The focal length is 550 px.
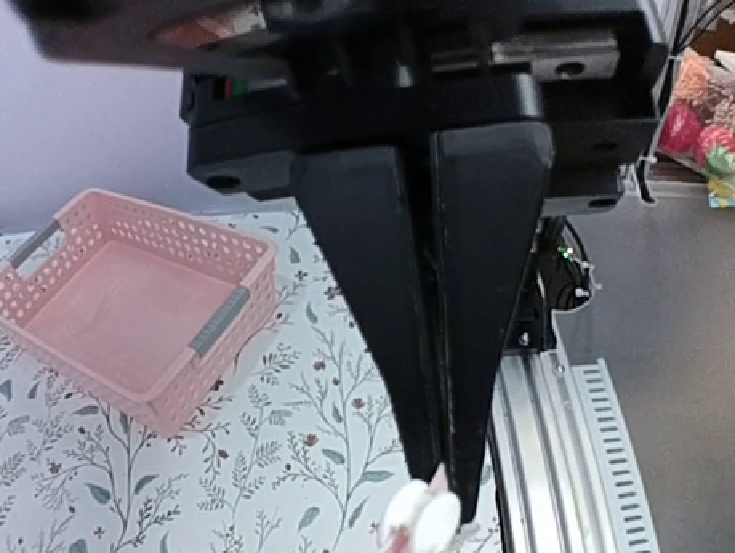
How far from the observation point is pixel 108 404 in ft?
1.609

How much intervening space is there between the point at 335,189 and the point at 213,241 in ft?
1.635

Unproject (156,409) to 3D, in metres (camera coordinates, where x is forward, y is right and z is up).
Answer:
(0.421, -0.175, -0.110)

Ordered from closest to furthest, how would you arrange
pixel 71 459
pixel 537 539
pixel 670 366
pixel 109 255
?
pixel 537 539, pixel 71 459, pixel 670 366, pixel 109 255

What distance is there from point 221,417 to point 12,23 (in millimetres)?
553

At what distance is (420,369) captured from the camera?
0.100m

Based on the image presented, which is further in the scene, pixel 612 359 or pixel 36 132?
pixel 36 132

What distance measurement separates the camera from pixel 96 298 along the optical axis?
590 millimetres

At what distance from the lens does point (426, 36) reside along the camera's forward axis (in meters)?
0.093

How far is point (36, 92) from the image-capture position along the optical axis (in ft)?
2.004

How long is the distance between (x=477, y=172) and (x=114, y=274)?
62.2 centimetres

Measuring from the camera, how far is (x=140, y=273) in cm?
61.6

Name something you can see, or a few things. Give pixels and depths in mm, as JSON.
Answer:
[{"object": "slider", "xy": [425, 520], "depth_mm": 92}, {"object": "basket", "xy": [127, 302], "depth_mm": 584}]

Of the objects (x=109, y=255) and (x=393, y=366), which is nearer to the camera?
(x=393, y=366)

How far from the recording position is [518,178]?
0.088 metres

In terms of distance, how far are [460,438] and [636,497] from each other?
0.411 m

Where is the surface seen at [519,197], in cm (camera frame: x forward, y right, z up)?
(8.9, 2.5, 1.3)

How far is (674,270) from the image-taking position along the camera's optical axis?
23.73 inches
